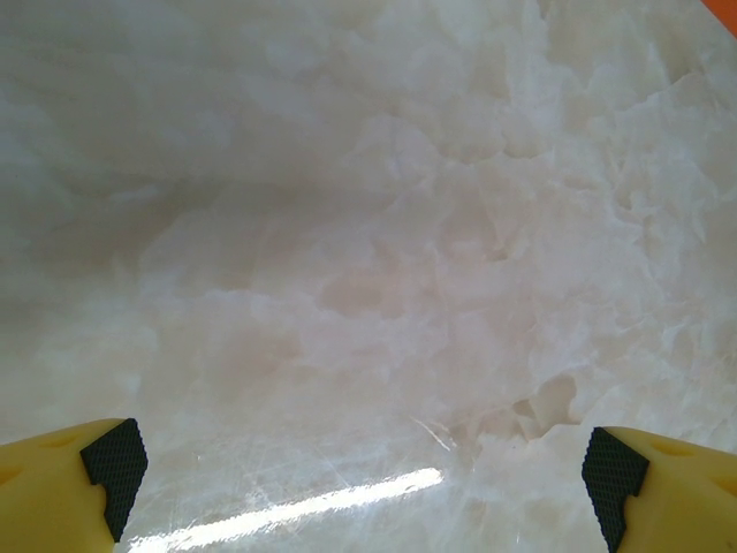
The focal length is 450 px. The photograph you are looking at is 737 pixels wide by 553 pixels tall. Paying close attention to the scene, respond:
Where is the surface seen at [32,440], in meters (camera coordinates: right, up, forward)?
(-0.058, -0.028, 0.079)

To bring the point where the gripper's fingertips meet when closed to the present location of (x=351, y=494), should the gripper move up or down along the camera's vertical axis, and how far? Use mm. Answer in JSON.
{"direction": "down", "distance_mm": 46}

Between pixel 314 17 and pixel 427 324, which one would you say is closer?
pixel 314 17

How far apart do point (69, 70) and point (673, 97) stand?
0.276 meters

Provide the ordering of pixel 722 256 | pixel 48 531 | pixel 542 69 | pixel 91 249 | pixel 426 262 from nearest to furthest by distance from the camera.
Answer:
pixel 48 531 → pixel 91 249 → pixel 426 262 → pixel 542 69 → pixel 722 256

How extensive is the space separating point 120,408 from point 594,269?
0.686 feet

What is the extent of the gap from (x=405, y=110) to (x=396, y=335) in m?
0.085

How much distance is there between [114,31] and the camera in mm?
128

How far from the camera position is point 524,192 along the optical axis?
0.648 ft

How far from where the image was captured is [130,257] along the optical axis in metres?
0.133

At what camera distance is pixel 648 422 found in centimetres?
24.4

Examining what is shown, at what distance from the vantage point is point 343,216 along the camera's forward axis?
161mm

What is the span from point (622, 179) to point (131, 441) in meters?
0.238

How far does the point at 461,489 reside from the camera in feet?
0.625

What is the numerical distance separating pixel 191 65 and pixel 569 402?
0.694 ft

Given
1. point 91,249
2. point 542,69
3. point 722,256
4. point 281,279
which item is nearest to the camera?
point 91,249

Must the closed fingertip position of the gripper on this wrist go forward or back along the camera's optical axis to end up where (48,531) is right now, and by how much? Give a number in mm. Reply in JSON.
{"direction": "back", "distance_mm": 26}

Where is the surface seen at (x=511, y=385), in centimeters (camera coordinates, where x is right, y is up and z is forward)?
(6.7, -4.6, 20.0)

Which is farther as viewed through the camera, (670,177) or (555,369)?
(670,177)

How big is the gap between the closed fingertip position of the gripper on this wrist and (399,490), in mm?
97

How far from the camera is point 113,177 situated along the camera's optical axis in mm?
130

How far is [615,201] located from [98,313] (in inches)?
9.01

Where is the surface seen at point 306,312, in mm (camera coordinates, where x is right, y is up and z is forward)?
(-19, -11, 157)

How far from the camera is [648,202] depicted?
0.235m

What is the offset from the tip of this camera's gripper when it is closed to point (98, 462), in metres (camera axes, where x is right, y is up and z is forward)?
(-0.048, 0.002, -0.014)

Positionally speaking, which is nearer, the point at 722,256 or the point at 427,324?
the point at 427,324

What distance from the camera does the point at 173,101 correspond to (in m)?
0.136
